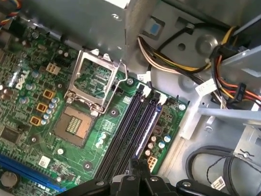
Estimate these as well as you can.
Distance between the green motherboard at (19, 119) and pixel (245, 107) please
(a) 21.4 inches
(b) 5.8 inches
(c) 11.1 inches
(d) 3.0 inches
c

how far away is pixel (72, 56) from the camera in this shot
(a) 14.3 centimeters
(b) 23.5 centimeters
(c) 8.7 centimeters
b

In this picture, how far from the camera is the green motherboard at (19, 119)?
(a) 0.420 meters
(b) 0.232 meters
b

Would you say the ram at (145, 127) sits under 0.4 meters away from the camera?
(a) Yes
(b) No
a

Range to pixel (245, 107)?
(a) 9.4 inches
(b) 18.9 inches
a

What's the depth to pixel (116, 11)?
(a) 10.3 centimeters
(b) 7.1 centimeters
a

